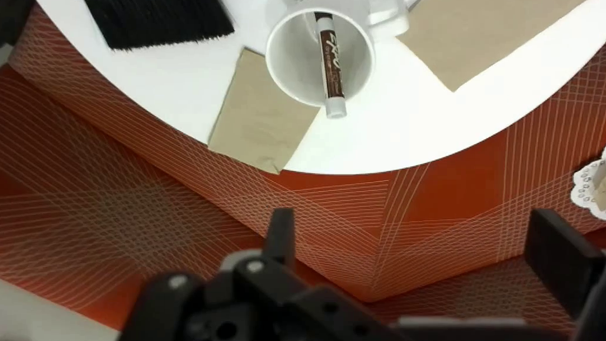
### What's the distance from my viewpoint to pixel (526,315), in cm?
103.6

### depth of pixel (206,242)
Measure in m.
1.079

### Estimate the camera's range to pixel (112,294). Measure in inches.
35.9

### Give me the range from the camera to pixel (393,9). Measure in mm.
370

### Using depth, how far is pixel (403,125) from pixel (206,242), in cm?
70.6

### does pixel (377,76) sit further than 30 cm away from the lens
Yes

